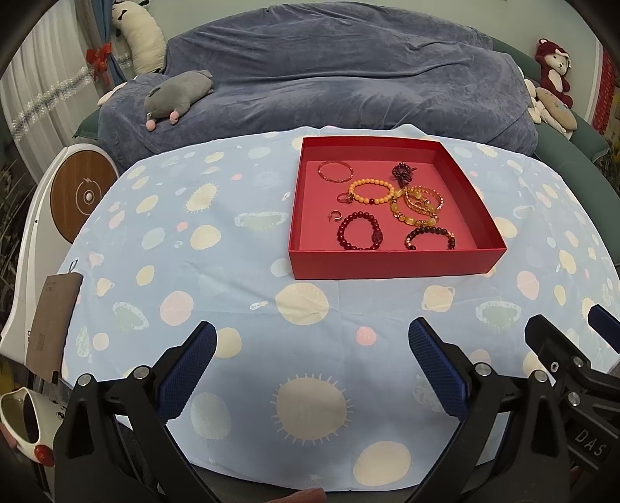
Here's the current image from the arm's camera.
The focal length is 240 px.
camera range gap the blue-grey cover near (329,77) over the grey plush toy near (176,96): 16.6 cm.
point (329,195) depth (from camera): 33.7 cm.
the shallow red box near (395,263) distance from lens: 22.4 cm.
